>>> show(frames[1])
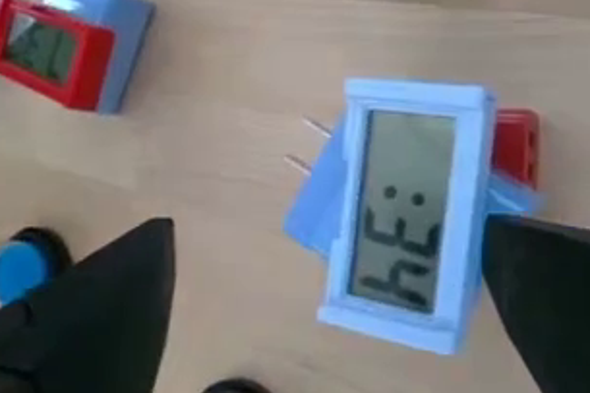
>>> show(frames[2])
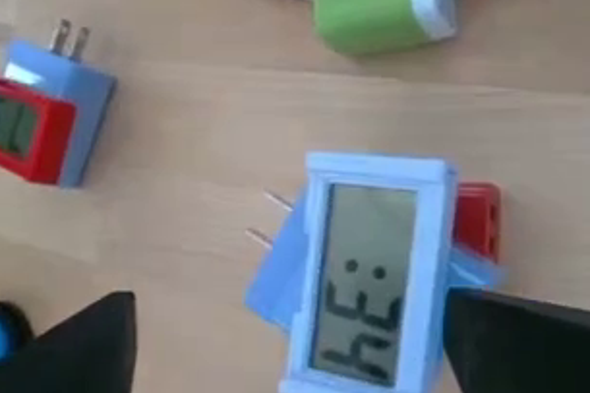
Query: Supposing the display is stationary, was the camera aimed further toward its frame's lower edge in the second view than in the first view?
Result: No
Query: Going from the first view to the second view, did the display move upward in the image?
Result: No
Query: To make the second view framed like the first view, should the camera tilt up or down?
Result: Down
